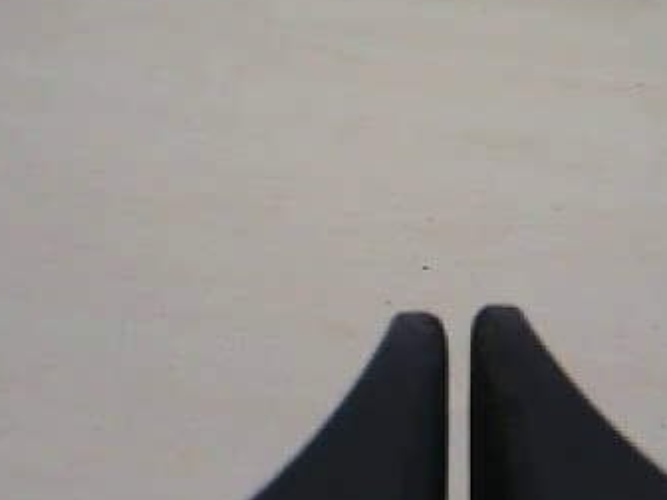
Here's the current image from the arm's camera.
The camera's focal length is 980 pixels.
**Question:** i need the depth for pixel 499,106
Answer in centimetres.
**Answer:** 51.1 cm

**Question:** Which is nearer to us in this shot, pixel 195,225 or pixel 64,50?
**Answer:** Pixel 195,225

**Question:** How far is pixel 304,254 from me, looking through this camera? Answer in centimetres.
**Answer:** 41.7 cm

**Question:** Find the distance between pixel 364,209 and the camera. Answer in centimetres.
**Answer:** 44.2 cm

**Question:** Depth check: is pixel 259,28 in front of pixel 562,302 from the camera's point of view? Yes or no?
**Answer:** No

